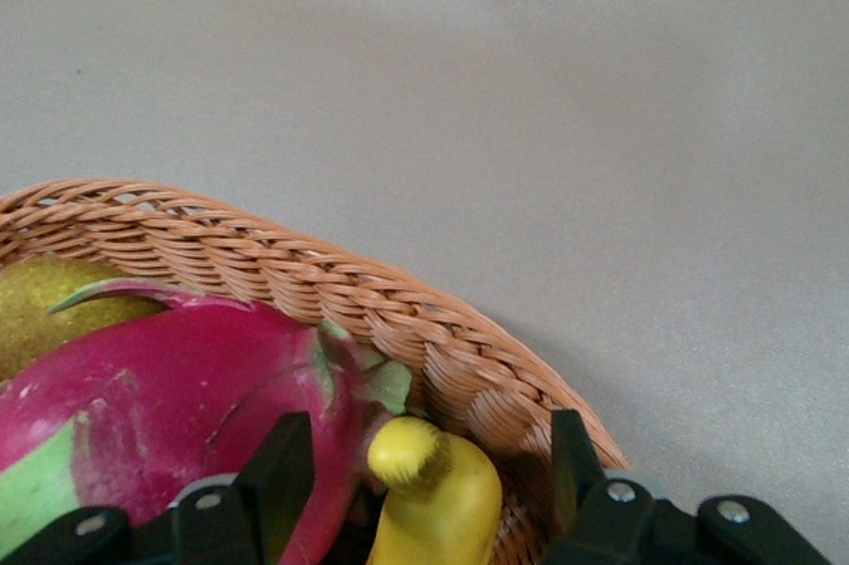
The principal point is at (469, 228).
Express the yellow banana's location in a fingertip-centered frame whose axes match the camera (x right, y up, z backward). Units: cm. (0.2, -1.9, 0.4)
